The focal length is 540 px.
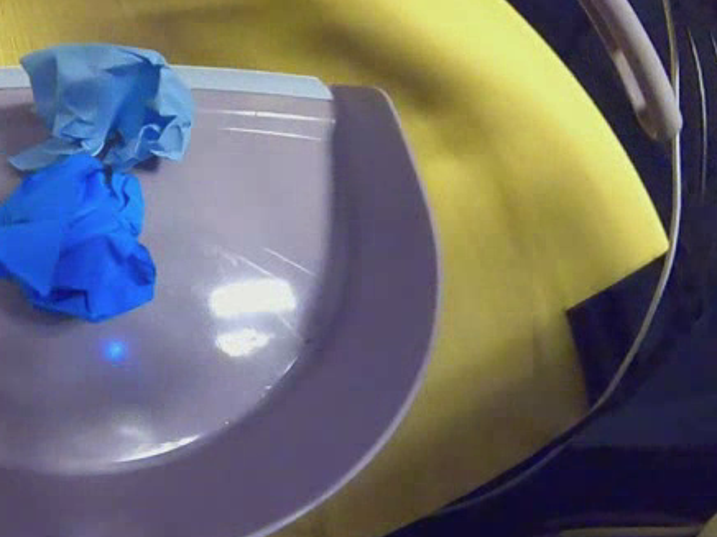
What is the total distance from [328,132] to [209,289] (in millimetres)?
72

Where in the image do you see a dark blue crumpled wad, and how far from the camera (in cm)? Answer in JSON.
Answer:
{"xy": [68, 260], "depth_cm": 11.4}

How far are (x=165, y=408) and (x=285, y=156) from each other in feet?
0.30

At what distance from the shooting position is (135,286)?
0.408ft

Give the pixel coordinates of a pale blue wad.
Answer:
(102, 100)

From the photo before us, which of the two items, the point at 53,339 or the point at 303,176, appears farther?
the point at 303,176

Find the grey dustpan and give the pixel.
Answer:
[351, 365]

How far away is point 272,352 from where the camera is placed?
0.482 feet

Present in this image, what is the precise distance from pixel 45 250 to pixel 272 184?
0.07 metres

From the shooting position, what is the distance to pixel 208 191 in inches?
5.80

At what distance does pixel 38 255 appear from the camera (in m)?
0.11

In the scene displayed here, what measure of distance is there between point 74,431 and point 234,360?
4.9 cm

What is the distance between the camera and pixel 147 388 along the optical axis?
0.416ft

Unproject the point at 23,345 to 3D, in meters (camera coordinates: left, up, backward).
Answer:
(0.085, -0.023, -0.113)

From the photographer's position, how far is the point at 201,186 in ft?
0.48

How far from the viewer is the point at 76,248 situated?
0.378ft

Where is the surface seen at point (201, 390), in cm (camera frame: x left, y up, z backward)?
(4.1, -3.7, -13.4)

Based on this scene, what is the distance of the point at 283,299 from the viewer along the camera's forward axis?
153 mm
